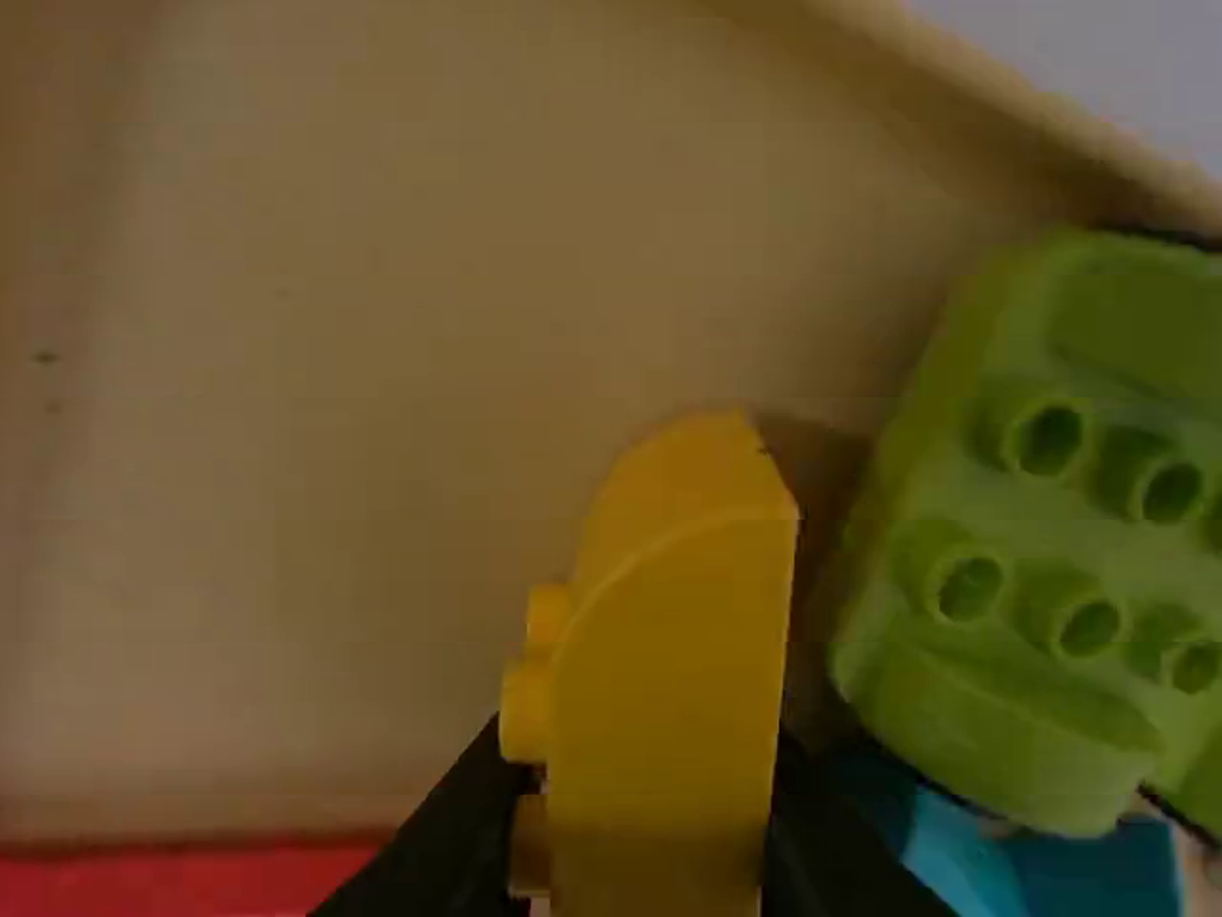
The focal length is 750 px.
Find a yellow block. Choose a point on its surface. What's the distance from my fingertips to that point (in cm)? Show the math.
Where the fingertips would meet: pixel (631, 736), depth: about 9.5 cm
Yellow block: pixel (667, 669), depth: about 6.4 cm
Ahead = object depth - fingertip depth = 6.4 - 9.5 = -3.1 cm
Right of the fingertips: about 0.3 cm
Down from the fingertips: about -1.7 cm
Total distance = sqrt(ahead^2 + right^2 + down^2) = sqrt((-3.1)^2 + 0.3^2 + (-1.7)^2) = 3.5 cm
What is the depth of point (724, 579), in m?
0.062
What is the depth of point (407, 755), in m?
0.096
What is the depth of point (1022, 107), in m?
0.080
